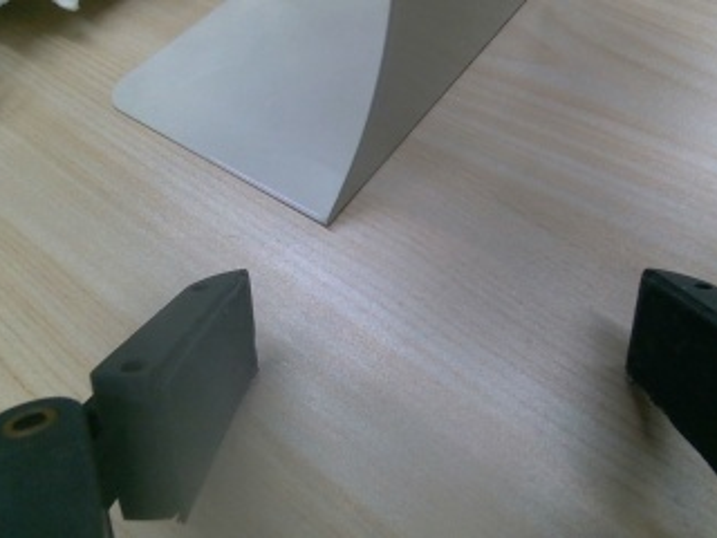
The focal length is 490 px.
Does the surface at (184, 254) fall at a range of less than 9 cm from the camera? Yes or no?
No.
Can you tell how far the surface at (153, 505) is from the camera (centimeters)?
6.3 cm.
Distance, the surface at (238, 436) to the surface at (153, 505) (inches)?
1.5 in.
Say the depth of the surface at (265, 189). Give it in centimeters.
12.9 cm.
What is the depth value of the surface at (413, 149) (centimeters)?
13.2 cm.
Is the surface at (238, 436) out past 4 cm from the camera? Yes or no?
Yes.
